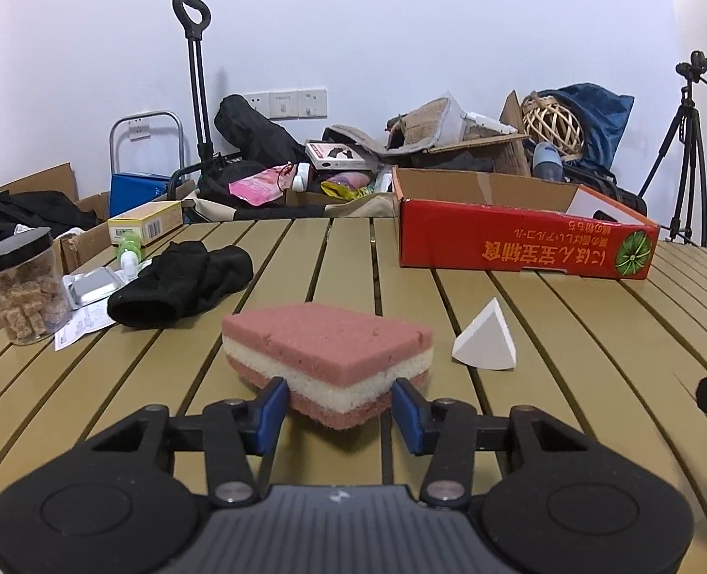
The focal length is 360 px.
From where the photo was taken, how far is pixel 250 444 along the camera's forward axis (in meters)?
0.095

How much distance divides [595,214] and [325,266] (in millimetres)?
408

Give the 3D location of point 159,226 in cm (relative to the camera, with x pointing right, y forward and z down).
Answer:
(-28.4, 47.2, -9.1)

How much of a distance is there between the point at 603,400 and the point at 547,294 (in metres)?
0.145

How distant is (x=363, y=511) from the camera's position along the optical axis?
0.176ft

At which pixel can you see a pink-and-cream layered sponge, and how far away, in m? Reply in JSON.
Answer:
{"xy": [329, 356], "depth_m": 0.139}

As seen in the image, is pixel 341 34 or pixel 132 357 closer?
pixel 132 357

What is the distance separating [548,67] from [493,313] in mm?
1111

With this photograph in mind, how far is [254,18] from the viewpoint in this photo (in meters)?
0.830

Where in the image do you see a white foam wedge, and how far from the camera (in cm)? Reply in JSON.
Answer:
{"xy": [486, 344], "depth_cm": 21.2}

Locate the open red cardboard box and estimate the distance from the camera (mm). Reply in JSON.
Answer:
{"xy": [523, 242], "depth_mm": 335}

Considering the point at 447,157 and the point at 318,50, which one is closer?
the point at 447,157

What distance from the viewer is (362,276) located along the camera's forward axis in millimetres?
346

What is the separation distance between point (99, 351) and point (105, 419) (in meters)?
0.084

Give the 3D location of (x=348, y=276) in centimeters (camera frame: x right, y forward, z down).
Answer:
(-0.4, 34.7, -1.0)

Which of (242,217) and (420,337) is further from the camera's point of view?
(242,217)

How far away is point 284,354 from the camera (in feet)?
0.496

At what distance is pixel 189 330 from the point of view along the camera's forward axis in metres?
0.260

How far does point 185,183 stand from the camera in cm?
75.3

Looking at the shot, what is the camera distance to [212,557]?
4.0cm

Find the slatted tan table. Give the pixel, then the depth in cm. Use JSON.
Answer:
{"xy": [562, 322], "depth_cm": 26.5}
